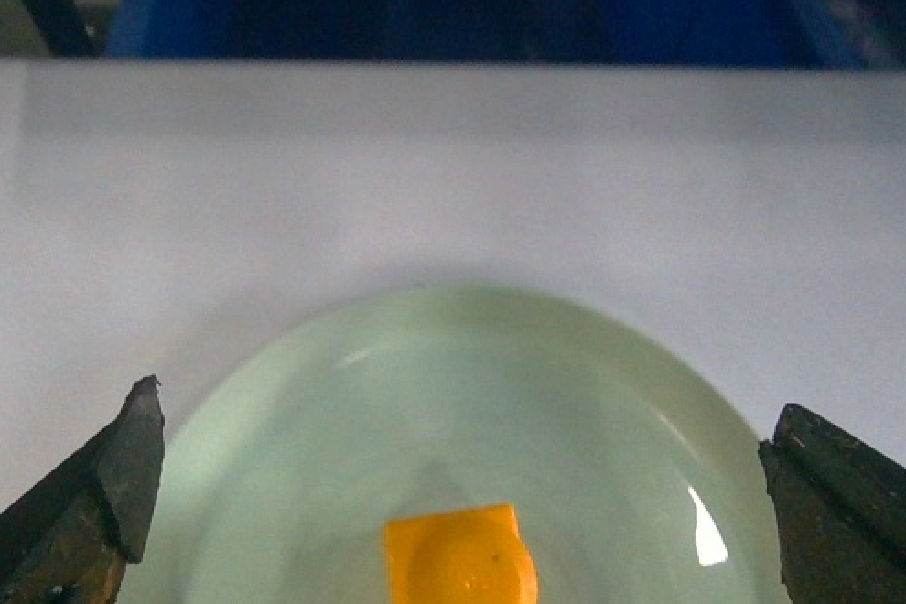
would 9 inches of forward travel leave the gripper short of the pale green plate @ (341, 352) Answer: nope
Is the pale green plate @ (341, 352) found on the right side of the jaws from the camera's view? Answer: nope
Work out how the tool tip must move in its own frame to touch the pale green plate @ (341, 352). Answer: left 0.9 inches / down 2.3 inches / forward 3.9 inches
